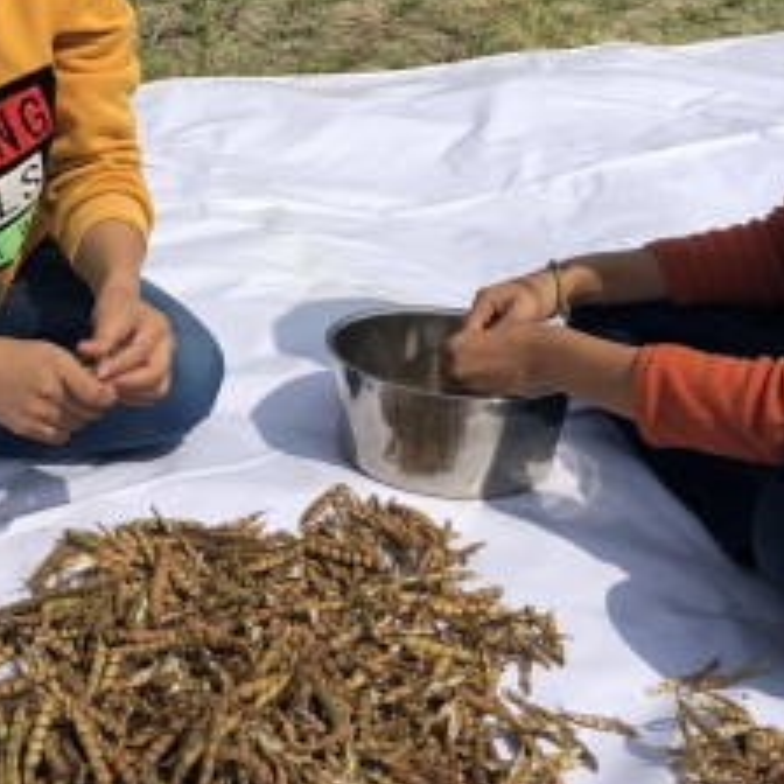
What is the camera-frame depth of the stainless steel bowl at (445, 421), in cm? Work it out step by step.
Opposite edges: (340, 400), (568, 402)
Real size parallel to the image plane: about 31.2 cm
Apparent size = sqrt((568 - 340)^2 + (402 - 400)^2) = 228 px
Focal length: about 1760 px
Distance from the camera = focal length * real size / apparent size = 1760 * 31.2 / 228 = 240.8 cm
